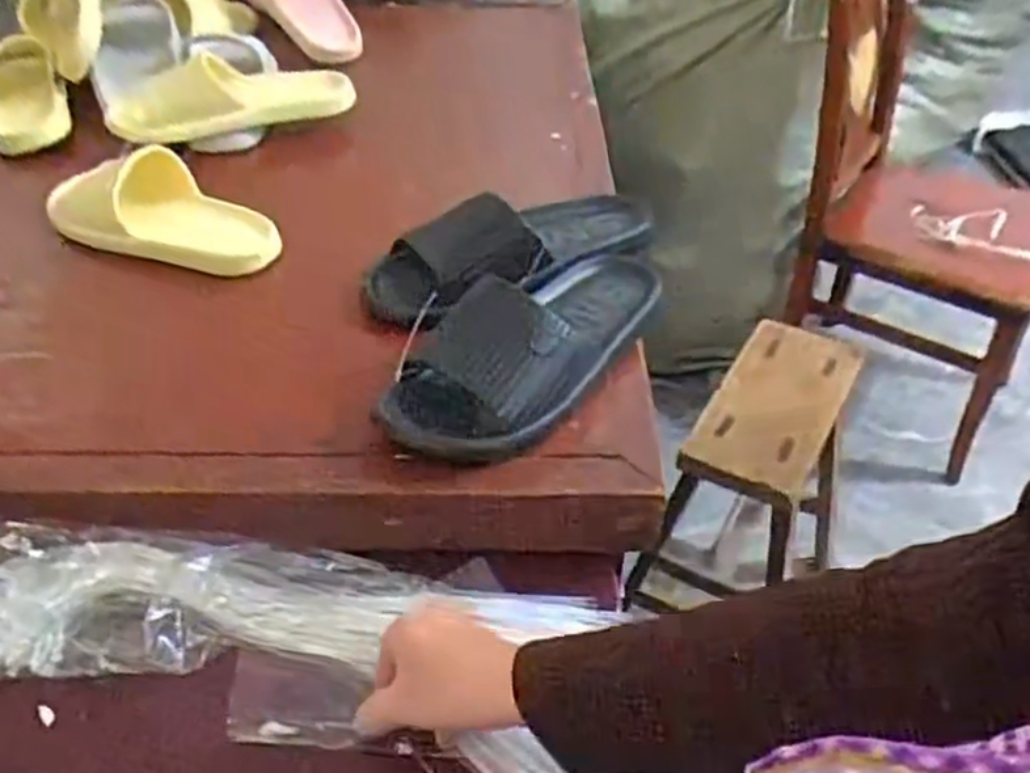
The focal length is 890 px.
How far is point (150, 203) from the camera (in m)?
0.771
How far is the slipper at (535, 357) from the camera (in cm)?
67.3
